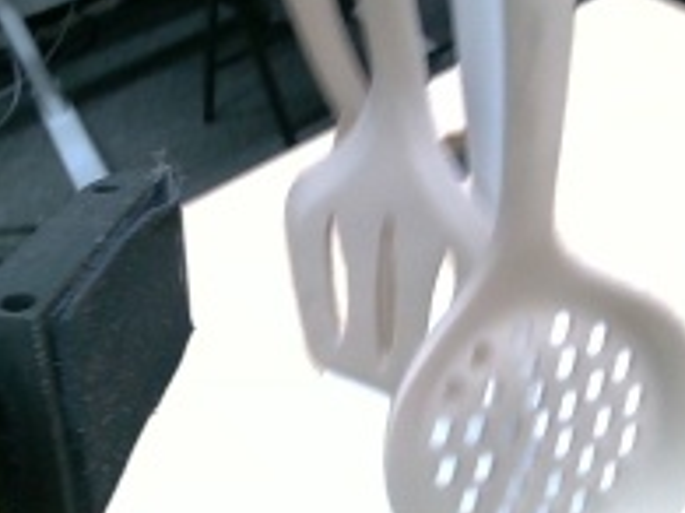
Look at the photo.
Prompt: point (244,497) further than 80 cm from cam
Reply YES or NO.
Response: NO

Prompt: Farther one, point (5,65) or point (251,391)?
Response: point (5,65)

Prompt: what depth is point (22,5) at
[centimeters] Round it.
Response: 157 cm

